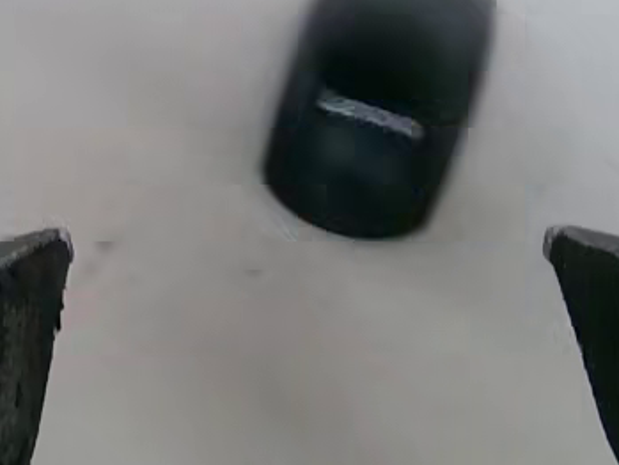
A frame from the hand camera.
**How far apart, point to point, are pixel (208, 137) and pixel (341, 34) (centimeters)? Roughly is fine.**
5 centimeters

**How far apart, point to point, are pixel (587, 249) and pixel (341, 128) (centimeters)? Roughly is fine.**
10 centimeters

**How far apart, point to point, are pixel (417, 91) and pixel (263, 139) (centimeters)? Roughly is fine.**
5 centimeters

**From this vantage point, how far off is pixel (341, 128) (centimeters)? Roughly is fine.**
19 centimeters

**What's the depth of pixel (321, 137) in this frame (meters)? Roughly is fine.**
0.19 meters

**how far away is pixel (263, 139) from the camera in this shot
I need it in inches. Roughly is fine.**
8 inches

